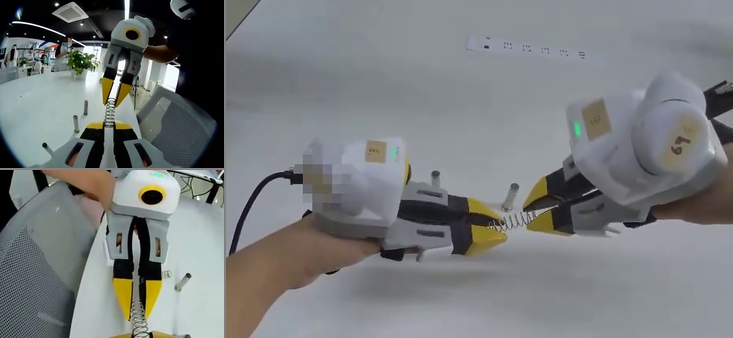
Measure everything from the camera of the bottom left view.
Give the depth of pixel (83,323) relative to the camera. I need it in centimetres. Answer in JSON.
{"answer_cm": 22.1}
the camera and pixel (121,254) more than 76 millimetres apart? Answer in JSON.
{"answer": true}
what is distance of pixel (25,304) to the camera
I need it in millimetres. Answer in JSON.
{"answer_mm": 184}
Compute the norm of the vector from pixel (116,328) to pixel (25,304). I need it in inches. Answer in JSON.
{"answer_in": 6.7}
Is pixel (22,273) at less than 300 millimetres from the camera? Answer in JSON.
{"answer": true}
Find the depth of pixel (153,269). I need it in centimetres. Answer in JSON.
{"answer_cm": 15.2}
